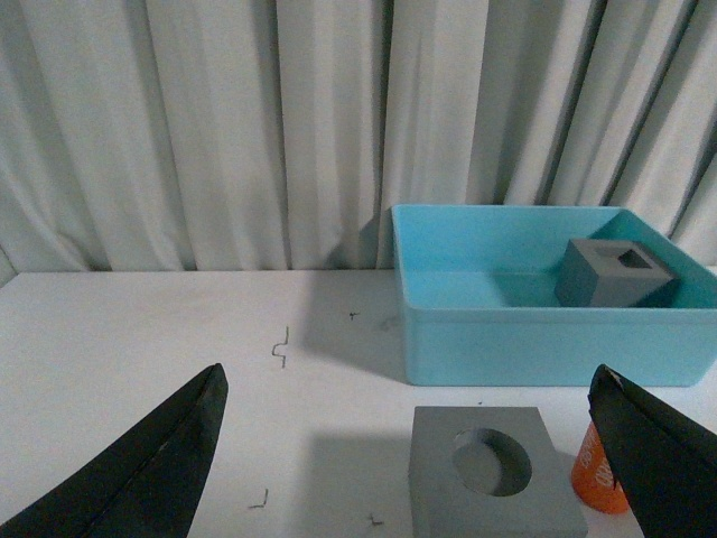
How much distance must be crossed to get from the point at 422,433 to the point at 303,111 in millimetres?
369

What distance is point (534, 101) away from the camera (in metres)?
0.51

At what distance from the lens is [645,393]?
8.8cm

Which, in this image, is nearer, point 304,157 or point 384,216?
point 304,157

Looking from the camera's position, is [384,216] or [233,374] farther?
[384,216]

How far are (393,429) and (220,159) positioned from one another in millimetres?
366

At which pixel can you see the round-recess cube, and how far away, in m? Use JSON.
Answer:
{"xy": [491, 471], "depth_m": 0.295}

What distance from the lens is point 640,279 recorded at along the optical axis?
47.4 centimetres

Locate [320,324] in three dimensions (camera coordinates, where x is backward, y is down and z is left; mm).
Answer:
(-536, 58, 44)

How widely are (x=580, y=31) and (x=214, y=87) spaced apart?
1.312 feet

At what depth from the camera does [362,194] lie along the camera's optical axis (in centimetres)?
57.2

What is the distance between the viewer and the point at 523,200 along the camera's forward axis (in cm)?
57.9

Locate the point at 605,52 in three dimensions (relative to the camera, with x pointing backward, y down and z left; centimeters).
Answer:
(-48.3, -24.4, -27.0)

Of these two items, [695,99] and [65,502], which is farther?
[695,99]

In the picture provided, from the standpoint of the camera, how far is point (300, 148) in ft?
1.74

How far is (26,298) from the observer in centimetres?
57.5

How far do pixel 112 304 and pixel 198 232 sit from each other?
0.462 ft

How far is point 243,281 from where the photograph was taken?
0.61m
